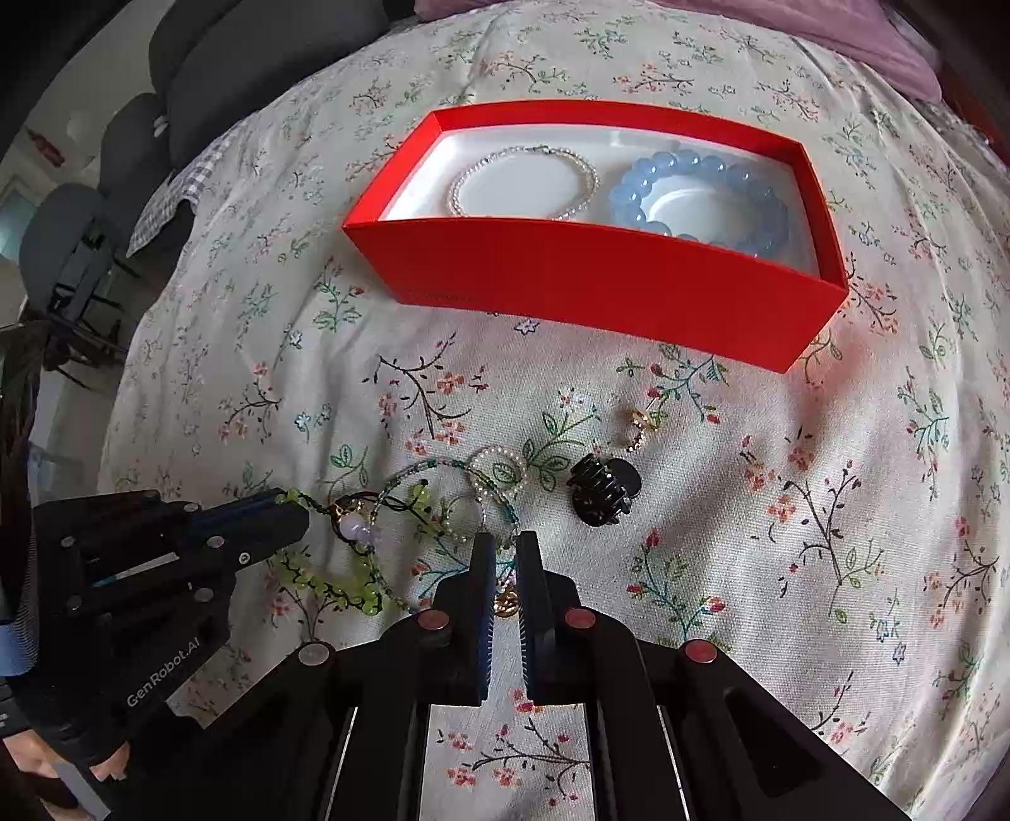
**Set the gripper width for the small dark trinket: how wide is it, in inches?**
0.9 in

**Straight-line distance, the floral bedspread at [819, 523] to the small dark trinket at [605, 491], in inches?**
3.3 in

**How much distance separates the camera from the red box, in inches?**
4.1 in

